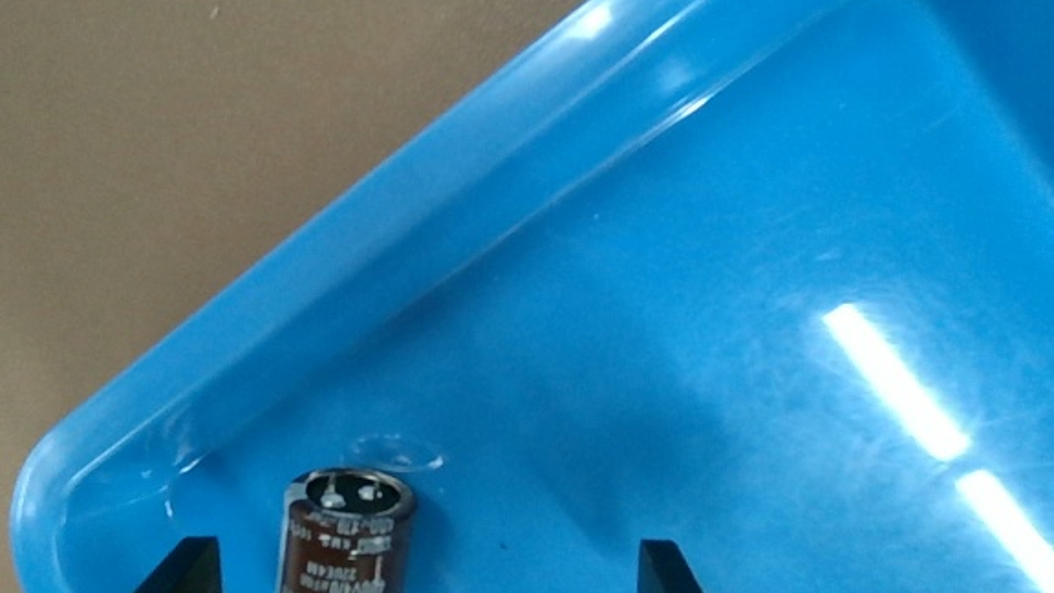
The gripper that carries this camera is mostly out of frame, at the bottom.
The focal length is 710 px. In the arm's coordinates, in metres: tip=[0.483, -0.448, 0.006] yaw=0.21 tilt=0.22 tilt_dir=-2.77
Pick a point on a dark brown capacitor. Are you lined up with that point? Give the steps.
Dark brown capacitor: pixel (346, 588)
Spot straight below the gripper: (442, 554)
Offset right in the image ≈ -0.014 m
Offset up in the image ≈ 0.004 m
Image right, in the arm's axes = (cos(yaw), sin(yaw)) = (cos(0.21), sin(0.21)) = (0.978, 0.208)
Image up, in the arm's axes = (-sin(yaw), cos(yaw)) = (-0.208, 0.978)
Move = offset right × image right + offset up × image up = -0.014 × (0.978, 0.208) + 0.004 × (-0.208, 0.978) = (-0.015, 0.001) m
New position = tip + move = (0.483, -0.448) + (-0.015, 0.001) = (0.468, -0.447) m
Distance to move = √((-0.015)² + 0.001²) = 0.015 m
Lined up (within 0.02 m)? 0.015 < 0.02, so yes
